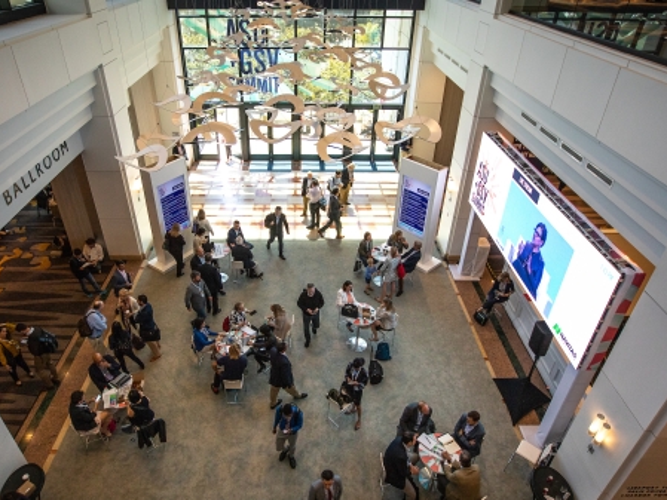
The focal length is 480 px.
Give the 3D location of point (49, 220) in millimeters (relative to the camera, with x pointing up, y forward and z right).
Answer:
(809, 12396, -7728)

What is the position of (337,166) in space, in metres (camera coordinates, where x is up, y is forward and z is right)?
(2.91, 16.72, 0.13)

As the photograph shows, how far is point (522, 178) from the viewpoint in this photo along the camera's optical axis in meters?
7.90

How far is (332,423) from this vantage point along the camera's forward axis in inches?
289

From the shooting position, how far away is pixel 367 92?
15112 millimetres

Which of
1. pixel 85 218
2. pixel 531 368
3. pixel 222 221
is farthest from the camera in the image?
pixel 222 221

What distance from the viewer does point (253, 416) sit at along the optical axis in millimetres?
7435

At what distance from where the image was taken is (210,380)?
8008mm

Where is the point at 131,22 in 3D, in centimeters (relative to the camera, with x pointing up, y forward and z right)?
(521, 1058, -464)

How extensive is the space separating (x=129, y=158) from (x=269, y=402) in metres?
4.56

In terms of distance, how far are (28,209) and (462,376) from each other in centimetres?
1218

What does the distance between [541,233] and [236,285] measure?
20.0 feet

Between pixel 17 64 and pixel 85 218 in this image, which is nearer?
pixel 17 64

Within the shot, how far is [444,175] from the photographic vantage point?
10.2 meters

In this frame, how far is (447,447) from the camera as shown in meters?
6.48

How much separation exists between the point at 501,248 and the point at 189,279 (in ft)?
21.2

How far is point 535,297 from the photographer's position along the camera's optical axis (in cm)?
755

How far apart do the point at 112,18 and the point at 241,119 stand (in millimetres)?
6540

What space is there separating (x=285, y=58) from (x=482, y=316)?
34.1ft

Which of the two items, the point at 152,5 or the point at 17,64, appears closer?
the point at 17,64

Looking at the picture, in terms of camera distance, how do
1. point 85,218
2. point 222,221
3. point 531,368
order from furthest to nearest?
point 222,221
point 85,218
point 531,368

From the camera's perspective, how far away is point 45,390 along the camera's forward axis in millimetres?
7597

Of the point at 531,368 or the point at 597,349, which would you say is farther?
the point at 531,368
